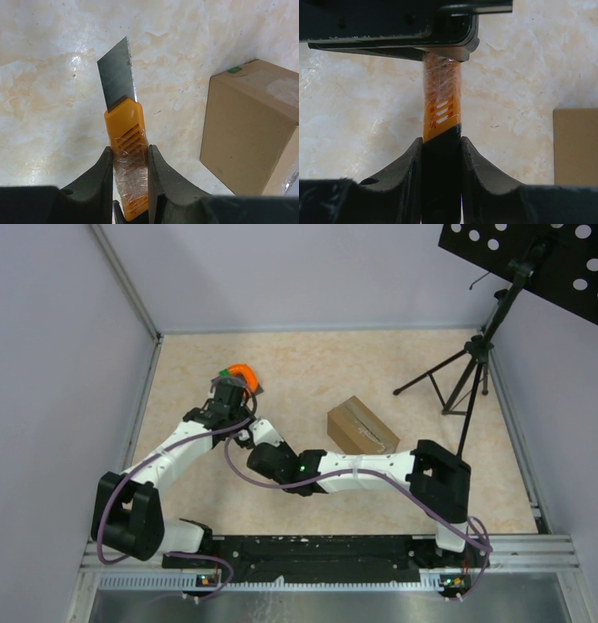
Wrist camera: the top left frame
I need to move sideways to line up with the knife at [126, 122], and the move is 0.4 cm to the left.
